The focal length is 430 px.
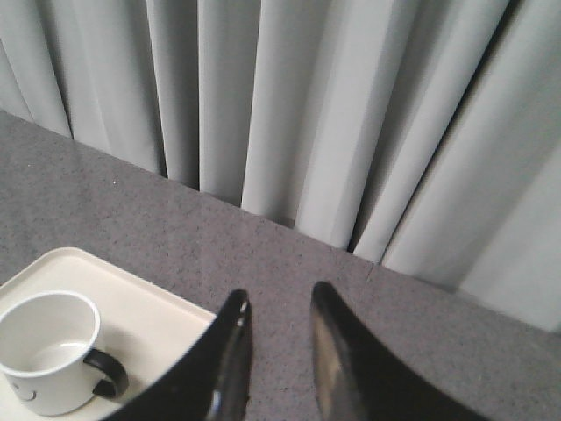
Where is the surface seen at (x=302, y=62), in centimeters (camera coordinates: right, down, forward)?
(3.2, -17.5, 54.9)

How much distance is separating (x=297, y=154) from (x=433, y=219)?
0.210 meters

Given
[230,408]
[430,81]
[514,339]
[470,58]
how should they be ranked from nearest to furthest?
1. [230,408]
2. [470,58]
3. [430,81]
4. [514,339]

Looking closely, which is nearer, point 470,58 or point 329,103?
point 470,58

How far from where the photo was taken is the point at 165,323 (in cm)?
51.7

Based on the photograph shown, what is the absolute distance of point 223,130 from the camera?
0.660 m

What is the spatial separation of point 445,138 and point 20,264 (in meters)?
0.555

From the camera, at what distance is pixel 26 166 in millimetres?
723

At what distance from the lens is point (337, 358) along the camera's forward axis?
0.079 meters

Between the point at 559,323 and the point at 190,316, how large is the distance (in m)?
0.476

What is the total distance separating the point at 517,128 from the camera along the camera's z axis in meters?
0.474

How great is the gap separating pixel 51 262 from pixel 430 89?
51.3cm

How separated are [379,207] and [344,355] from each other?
1.710 ft

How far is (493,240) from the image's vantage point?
0.588 m

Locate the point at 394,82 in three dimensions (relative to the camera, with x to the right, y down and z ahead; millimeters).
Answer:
(133, -136, 498)

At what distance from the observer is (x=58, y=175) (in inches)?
28.12

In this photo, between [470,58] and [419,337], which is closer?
[470,58]

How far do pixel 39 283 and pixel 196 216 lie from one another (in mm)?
231

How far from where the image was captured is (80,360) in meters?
0.383

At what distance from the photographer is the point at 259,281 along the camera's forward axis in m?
0.589

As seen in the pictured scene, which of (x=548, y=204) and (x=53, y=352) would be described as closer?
(x=53, y=352)

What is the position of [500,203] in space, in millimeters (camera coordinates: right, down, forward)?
(281, 4, 549)

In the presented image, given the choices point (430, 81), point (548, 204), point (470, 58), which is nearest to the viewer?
point (470, 58)
